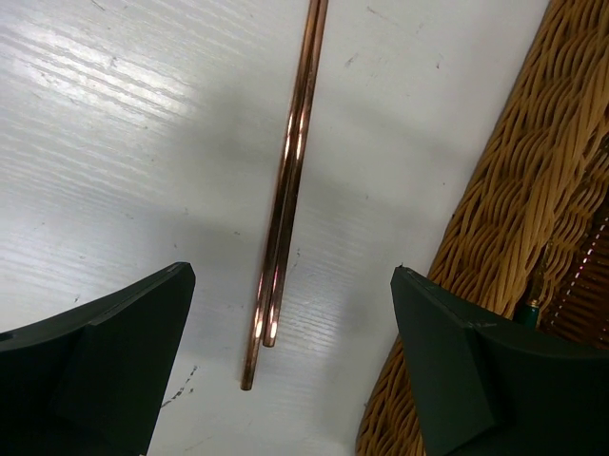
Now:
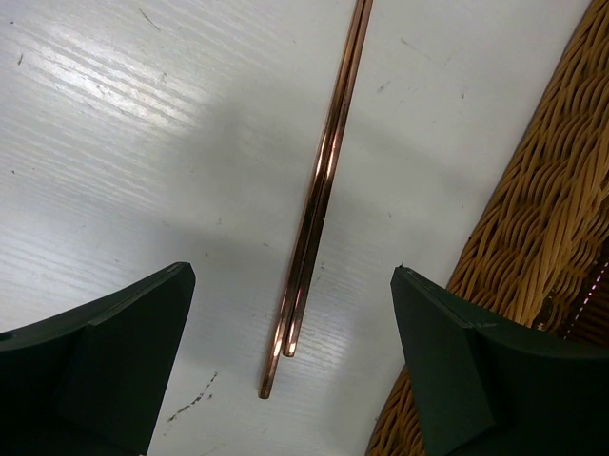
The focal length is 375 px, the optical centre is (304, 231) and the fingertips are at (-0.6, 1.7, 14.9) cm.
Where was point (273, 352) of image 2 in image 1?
[253, 343]
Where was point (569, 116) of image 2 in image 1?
[551, 81]
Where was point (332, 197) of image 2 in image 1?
[303, 181]
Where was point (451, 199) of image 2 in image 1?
[431, 175]
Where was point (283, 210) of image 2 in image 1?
[252, 196]
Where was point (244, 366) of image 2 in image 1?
[223, 358]
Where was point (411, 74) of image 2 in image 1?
[381, 45]
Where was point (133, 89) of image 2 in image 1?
[82, 76]
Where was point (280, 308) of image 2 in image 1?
[256, 297]
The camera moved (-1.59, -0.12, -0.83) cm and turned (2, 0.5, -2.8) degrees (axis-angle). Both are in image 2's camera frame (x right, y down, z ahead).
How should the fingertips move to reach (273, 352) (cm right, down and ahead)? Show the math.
In image 1: (253, 343)
Lens distortion: small
Without the rotation = (253, 343) rotated by (-2, -0.5, 2.8) degrees = (243, 355)
Disparity in x = 243 - 273 = -30 px
Pixels from centre = 243 - 304 = -61 px
Depth = (focal length * move right - pixels from centre * move ahead) / disparity = (375 * (-1.59) - (-61) * (-0.83)) / (-30) = (-596.25 - 50.63) / (-30) = -646.88 / (-30) = 21.6 cm
Right of the camera = (x - centre x) * depth / focal length = (273 - 304) * 21.6 / 375 = -1.8 cm
Down from the camera = (y - centre y) * depth / focal length = (352 - 231) * 21.6 / 375 = 7.0 cm
From the fingertips = (right, down, depth) - fingertips = (-1.8, 7.0, 21.6) - (-0.6, 1.7, 14.9) = (-1.2, 5.3, 6.7) cm
If I closed now, would that point be between the fingertips? no
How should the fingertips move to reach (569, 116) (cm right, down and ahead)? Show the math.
In image 1: (551, 81)
Lens distortion: small
Without the rotation = (551, 81) rotated by (-2, -0.5, 2.8) degrees = (550, 109)
Disparity in x = 550 - 569 = -19 px
Pixels from centre = 550 - 304 = 246 px
Depth = (focal length * move right - pixels from centre * move ahead) / disparity = (375 * (-1.59) - 246 * (-0.83)) / (-19) = (-596.25 - (-204.18)) / (-19) = -392.07 / (-19) = 20.6 cm
Right of the camera ~ 14.8 cm
Down from the camera ~ -6.4 cm
From the fingertips = (right, down, depth) - fingertips = (14.8, -6.4, 20.6) - (-0.6, 1.7, 14.9) = (15.4, -8.1, 5.7) cm
If I closed now, would that point be between the fingertips? no
